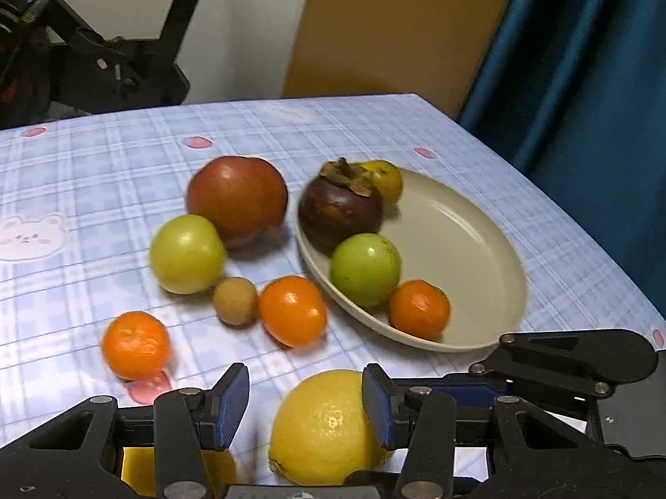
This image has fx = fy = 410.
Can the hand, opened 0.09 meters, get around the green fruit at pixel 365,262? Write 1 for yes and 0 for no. 1
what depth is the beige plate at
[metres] Roughly 0.334 meters.
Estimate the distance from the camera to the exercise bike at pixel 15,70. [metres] Roughly 0.797 meters.
